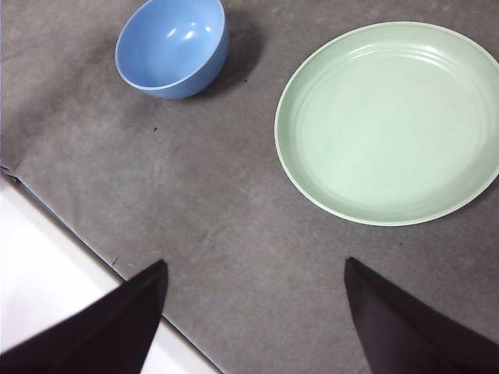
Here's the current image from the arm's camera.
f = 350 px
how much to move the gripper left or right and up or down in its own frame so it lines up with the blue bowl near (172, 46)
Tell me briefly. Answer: Move 4.1 inches to the left and 3.0 inches up.
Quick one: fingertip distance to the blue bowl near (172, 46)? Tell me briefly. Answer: The blue bowl near (172, 46) is 15.5 inches away.
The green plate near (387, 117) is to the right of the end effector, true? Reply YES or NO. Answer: YES
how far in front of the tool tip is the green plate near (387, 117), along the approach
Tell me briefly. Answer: 9.2 inches in the pointing direction.
